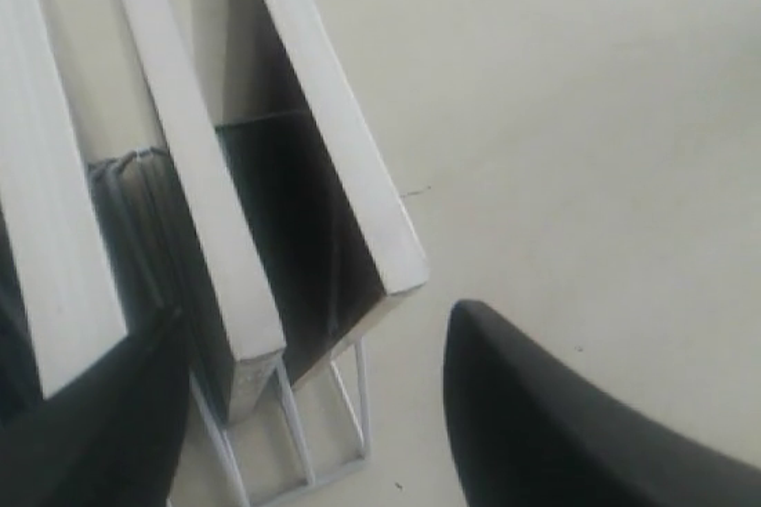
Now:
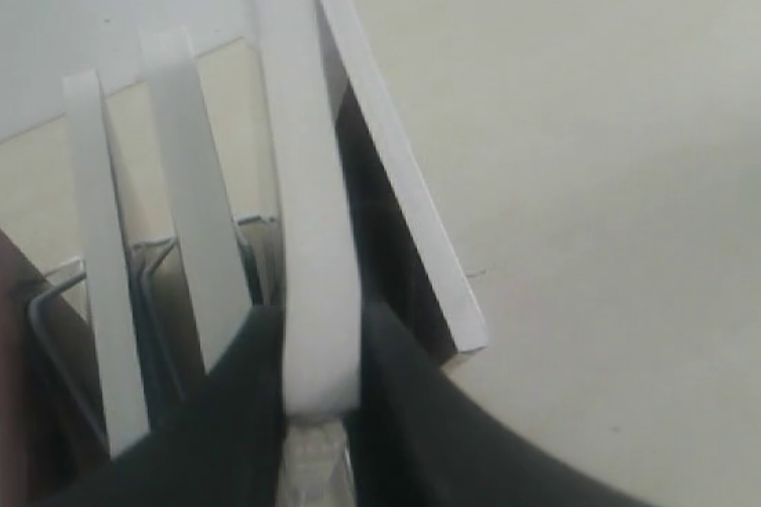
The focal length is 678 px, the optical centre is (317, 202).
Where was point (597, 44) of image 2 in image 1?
out of view
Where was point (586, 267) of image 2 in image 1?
[534, 177]
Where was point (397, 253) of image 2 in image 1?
[311, 176]
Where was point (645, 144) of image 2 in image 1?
[592, 37]
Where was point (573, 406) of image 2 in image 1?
[526, 329]
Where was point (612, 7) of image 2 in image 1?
out of view
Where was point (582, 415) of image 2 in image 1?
[535, 337]
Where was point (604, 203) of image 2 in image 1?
[550, 106]
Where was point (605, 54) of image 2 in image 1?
out of view
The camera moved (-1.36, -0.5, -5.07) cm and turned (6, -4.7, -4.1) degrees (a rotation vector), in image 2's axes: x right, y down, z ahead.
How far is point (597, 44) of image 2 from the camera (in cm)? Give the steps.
Same point in image 1: out of view, so can't triangulate
Depth ~ 48.9 cm
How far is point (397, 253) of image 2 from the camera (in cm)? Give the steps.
Same point in image 1: (311, 176)
Lens distortion: small
With the camera's turn undone = (311, 176) rotated by (-6, 4.7, 4.1) degrees = (366, 249)
Disparity in x = 366 - 397 = -31 px
Pixels from centre = 366 - 317 = 49 px
Depth = (focal length * move right - pixels from centre * move ahead) / disparity = (678 * (-1.36) - 49 * (-5.07)) / (-31) = (-922.08 - (-248.43)) / (-31) = -673.65 / (-31) = 21.7 cm
